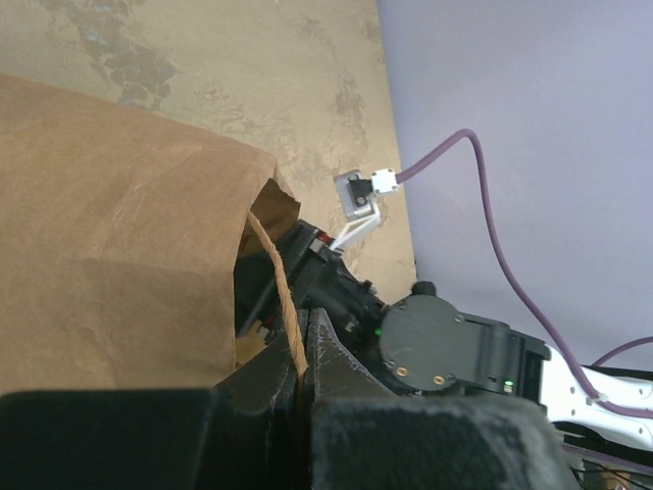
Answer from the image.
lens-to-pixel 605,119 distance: 0.641m
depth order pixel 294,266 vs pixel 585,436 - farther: pixel 585,436
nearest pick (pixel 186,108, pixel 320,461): pixel 320,461
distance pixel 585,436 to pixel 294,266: 0.374m
